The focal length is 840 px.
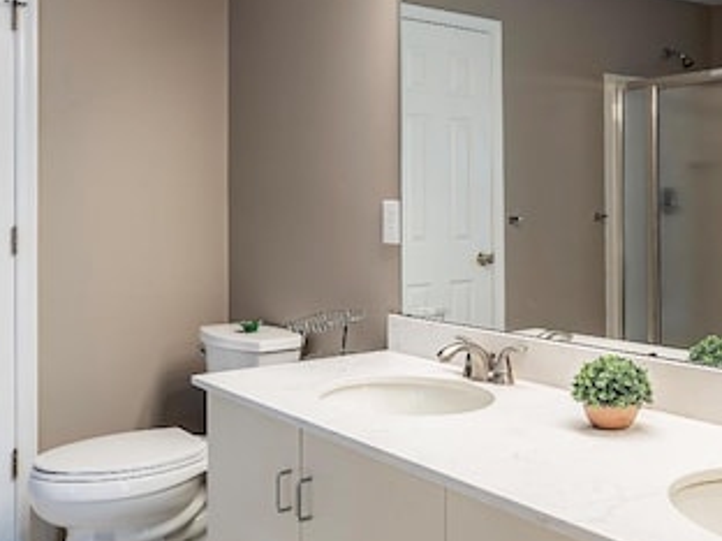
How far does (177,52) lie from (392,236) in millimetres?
1245

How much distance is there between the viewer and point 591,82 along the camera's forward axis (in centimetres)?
179

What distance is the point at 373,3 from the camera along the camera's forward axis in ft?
7.85

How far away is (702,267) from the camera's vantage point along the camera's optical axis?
5.23ft

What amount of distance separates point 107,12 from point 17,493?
1628 millimetres

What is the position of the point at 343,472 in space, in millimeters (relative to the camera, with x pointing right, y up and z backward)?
(-28, -364, -1526)

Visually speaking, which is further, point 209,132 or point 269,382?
point 209,132

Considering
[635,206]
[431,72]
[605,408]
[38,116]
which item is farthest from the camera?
[38,116]

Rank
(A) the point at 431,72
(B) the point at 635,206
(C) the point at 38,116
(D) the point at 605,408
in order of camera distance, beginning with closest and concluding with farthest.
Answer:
(D) the point at 605,408, (B) the point at 635,206, (A) the point at 431,72, (C) the point at 38,116

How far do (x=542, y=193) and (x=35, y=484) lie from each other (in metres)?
1.57

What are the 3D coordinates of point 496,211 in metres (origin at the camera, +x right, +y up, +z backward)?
(0.34, 0.15, -2.04)

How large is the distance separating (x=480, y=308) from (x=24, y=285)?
1562 mm

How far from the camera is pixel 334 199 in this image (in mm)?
2594

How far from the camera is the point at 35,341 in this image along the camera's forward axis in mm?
2862

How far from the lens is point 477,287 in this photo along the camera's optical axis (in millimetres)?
2124

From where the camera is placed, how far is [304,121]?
2.72 metres

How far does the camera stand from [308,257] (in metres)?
2.71

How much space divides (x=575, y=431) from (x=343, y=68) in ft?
4.78

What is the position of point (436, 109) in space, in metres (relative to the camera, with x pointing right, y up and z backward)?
(0.21, 0.43, -2.23)

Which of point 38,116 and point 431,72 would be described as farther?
point 38,116

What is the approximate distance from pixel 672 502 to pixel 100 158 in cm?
234

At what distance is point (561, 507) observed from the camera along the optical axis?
42.8 inches

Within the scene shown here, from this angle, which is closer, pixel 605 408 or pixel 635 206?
pixel 605 408
